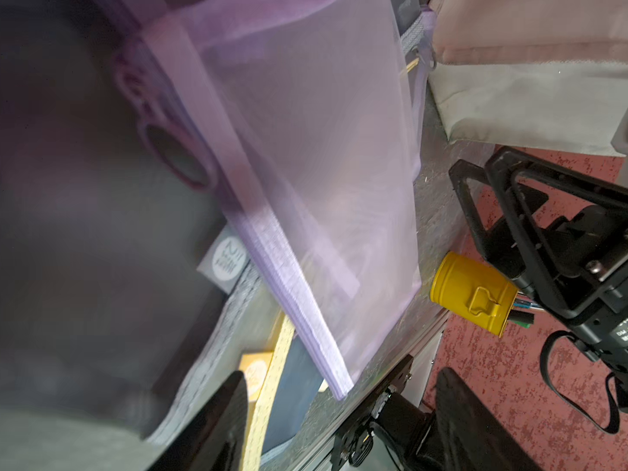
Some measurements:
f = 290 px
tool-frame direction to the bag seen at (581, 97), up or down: Up.
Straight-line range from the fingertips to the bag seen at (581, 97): 276 millimetres.
